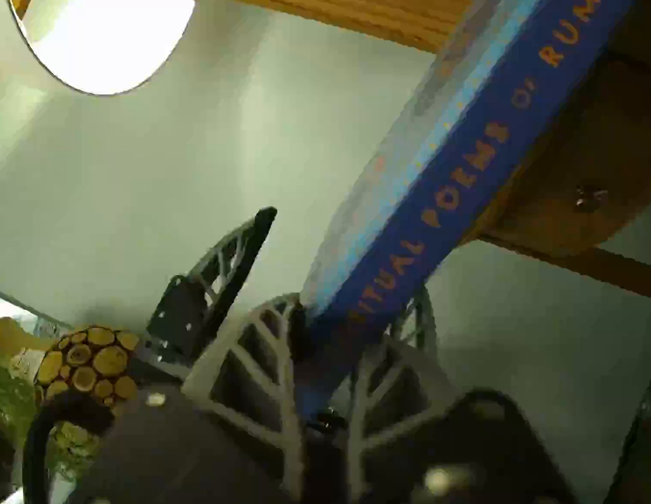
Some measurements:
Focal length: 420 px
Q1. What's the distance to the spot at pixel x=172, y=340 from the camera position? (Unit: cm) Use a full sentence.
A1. The spot at pixel x=172, y=340 lies at roughly 20.0 centimeters from the camera.

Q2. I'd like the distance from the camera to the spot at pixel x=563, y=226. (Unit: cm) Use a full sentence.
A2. Relative to the camera, the spot at pixel x=563, y=226 sits at a depth of 36.0 centimeters.

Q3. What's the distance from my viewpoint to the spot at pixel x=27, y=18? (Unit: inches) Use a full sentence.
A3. Seen from the camera, the spot at pixel x=27, y=18 lies at a depth of 32.6 inches.

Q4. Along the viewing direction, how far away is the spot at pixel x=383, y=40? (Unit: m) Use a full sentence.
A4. Seen from the camera, the spot at pixel x=383, y=40 lies at a depth of 0.796 meters.

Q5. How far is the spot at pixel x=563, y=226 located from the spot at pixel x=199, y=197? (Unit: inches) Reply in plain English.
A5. Straight-line distance, the spot at pixel x=563, y=226 to the spot at pixel x=199, y=197: 25.8 inches.

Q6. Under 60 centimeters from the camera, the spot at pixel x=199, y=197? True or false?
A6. False.

